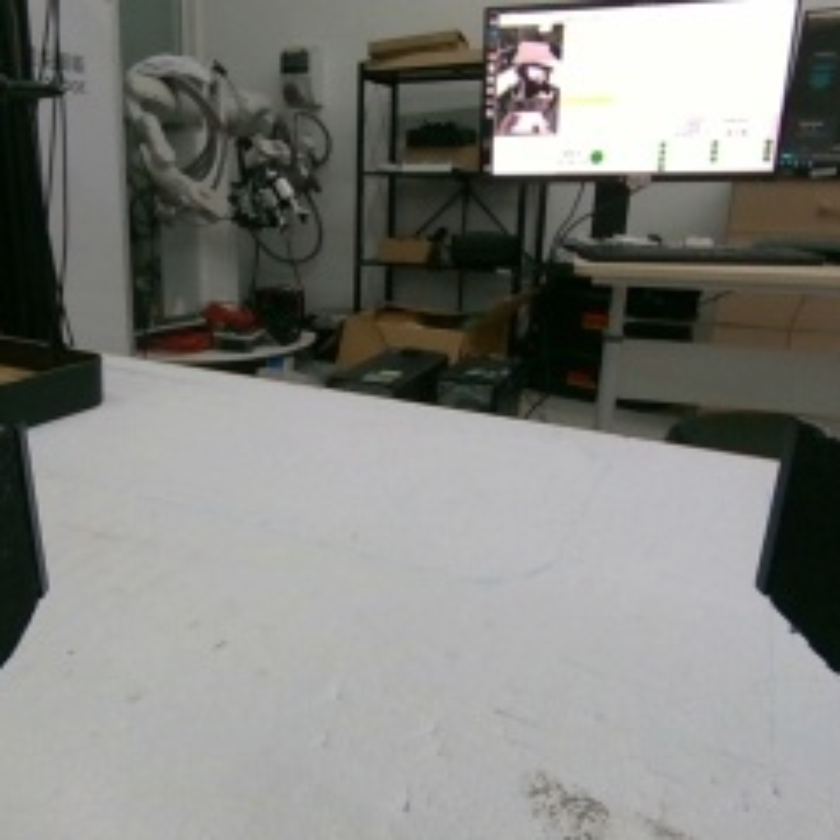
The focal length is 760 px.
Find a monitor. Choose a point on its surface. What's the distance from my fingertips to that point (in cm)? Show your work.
Where the fingertips would meet: pixel (378, 462), depth ≈ 11.2 cm
Monitor: pixel (635, 89), depth ≈ 157.1 cm
Ahead = object depth - fingertip depth = 157.1 - 11.2 = 145.9 cm
Right of the fingertips ≈ 64.9 cm
Down from the fingertips ≈ -68.9 cm
Total distance = √(ahead² + right² + down²) = √(145.9² + 64.9² + (-68.9)²) = 173.9 cm
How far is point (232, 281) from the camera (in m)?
3.25
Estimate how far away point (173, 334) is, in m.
3.05
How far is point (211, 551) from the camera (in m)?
0.29
